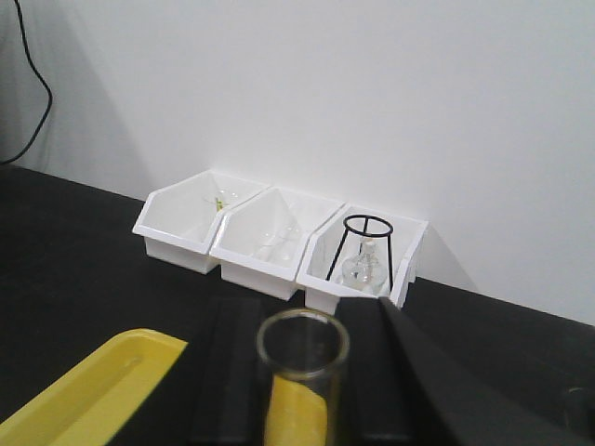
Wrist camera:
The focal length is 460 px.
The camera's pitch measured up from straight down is 67 degrees.
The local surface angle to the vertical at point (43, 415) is 27 degrees.
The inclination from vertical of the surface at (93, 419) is 89 degrees.
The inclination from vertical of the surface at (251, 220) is 6 degrees.
